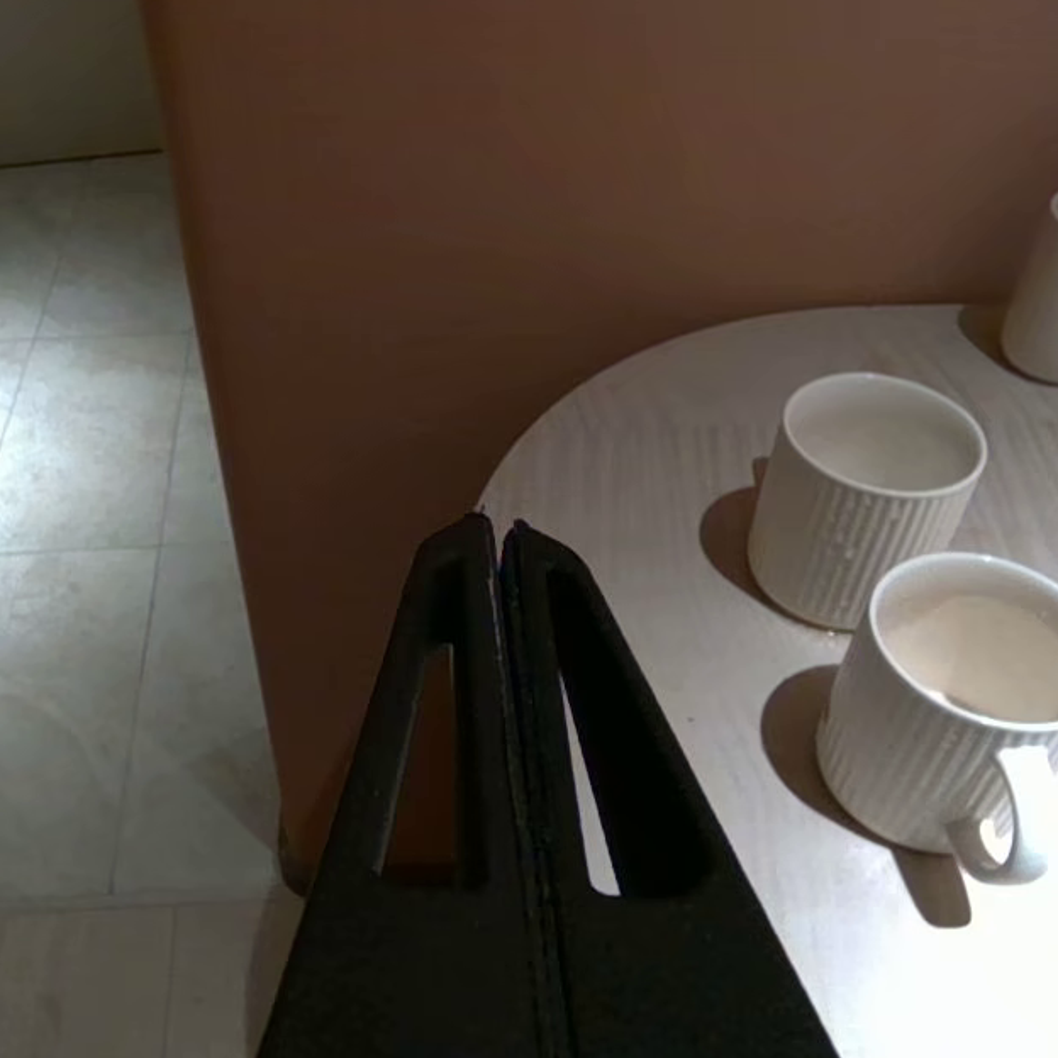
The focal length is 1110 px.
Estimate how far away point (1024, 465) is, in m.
0.638
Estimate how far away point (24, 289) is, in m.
2.391
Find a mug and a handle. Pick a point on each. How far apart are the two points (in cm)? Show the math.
Mug: at (980, 668), depth ~ 47.8 cm
Handle: at (1026, 767), depth ~ 40.0 cm
Difference in the image plane ~ 4.0 cm
Depth difference = 47.8 - 40.0 = 7.8 cm
Distance = sqrt(difference in the image plane**2 + depth difference**2) = sqrt(4.0**2 + 7.8**2) = 8.8 cm
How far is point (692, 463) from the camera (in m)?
0.649
